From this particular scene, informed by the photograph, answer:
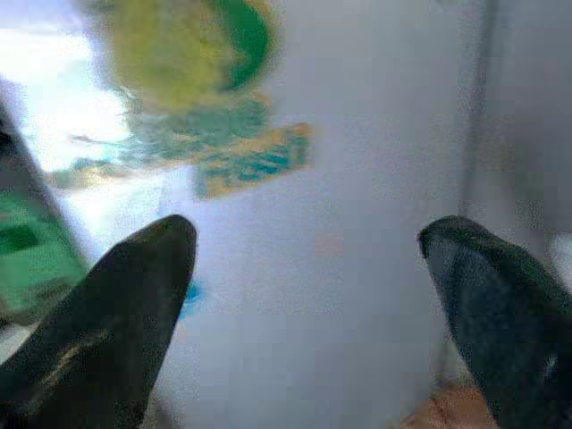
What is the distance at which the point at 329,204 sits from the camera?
40.3 centimetres

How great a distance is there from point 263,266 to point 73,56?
256 millimetres

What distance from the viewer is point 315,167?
374mm

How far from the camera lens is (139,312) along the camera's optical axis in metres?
0.068

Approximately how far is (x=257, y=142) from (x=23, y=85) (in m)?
0.181

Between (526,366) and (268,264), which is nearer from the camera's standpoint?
(526,366)

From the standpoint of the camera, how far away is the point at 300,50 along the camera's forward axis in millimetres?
316

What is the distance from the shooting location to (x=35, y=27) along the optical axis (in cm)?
24.5

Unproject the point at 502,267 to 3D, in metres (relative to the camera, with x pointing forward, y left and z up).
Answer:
(0.069, -0.041, -0.011)

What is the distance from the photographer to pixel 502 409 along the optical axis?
0.069 metres

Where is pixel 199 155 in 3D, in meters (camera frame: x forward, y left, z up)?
(0.318, 0.076, 0.049)

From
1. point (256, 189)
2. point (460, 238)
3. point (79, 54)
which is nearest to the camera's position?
point (460, 238)

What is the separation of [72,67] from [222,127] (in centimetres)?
11.7

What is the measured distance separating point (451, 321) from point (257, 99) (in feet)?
0.890

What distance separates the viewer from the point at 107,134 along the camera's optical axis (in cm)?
28.8

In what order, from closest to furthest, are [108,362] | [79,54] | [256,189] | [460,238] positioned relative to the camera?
[108,362] < [460,238] < [79,54] < [256,189]

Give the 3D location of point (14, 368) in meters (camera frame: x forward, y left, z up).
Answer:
(0.055, 0.041, -0.024)

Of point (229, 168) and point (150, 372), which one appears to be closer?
point (150, 372)

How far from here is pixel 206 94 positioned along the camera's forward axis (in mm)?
300

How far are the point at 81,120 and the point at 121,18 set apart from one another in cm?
8.2

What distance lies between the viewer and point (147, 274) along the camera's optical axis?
7.0 cm

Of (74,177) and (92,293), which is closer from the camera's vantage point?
(92,293)
